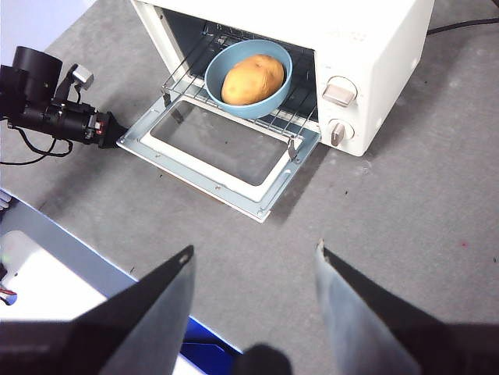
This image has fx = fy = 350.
<question>How far apart are the fingertips and the smooth tan potato? (in metres) Round it.</question>
<answer>0.37 m</answer>
<question>Does the hand's line of travel pass the blue bowl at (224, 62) at a distance of 0.034 m or less? Return a boolean.</question>
<answer>false</answer>
<question>How far past the fingertips, in the pointing direction, is the blue bowl? (in metres) Round it.</question>
<answer>0.41 m</answer>
